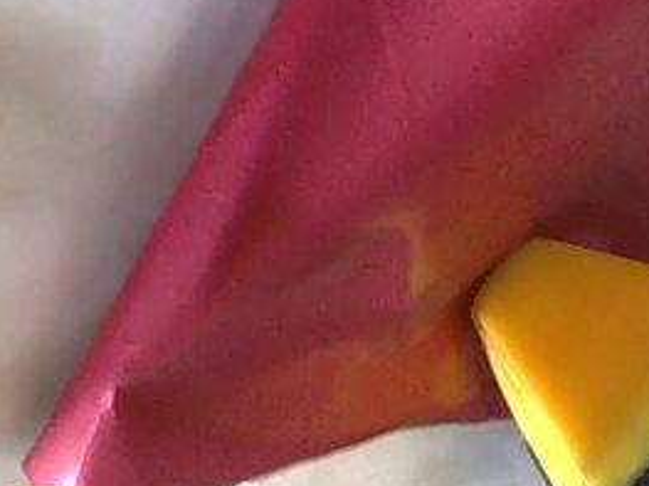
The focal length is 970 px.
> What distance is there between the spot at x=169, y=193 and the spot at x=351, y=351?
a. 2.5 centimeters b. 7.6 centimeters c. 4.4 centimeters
c. 4.4 centimeters
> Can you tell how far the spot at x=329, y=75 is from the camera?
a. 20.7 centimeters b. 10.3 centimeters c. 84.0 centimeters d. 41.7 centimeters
b. 10.3 centimeters
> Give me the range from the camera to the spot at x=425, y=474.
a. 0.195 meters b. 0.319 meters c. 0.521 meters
a. 0.195 meters
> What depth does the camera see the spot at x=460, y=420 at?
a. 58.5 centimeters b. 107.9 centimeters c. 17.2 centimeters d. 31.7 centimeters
c. 17.2 centimeters
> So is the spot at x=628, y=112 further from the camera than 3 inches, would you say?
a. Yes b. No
a. Yes
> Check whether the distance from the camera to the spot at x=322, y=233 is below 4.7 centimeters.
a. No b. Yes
a. No
